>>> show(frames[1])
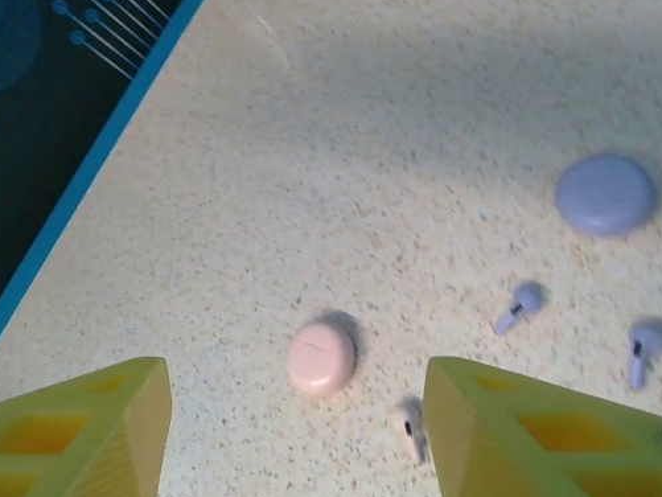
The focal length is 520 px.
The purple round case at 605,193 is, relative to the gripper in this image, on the right.
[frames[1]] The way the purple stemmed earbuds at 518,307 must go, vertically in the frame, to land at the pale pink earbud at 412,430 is down.
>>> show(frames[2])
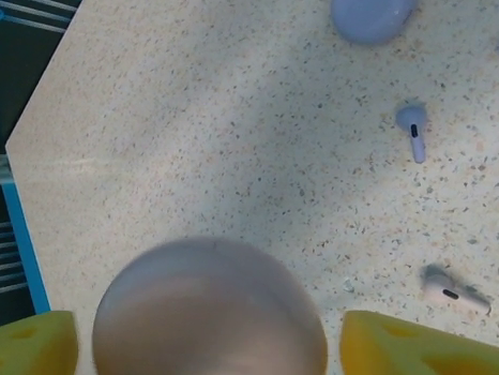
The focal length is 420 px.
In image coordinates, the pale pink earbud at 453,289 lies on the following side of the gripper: right.
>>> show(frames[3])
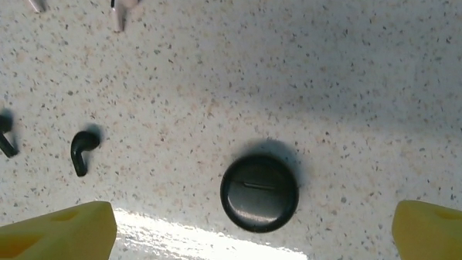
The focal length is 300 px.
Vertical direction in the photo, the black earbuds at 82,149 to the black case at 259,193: down.
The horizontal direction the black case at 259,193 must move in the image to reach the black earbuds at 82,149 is left.
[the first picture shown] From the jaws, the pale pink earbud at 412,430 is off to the right as seen in the photo.
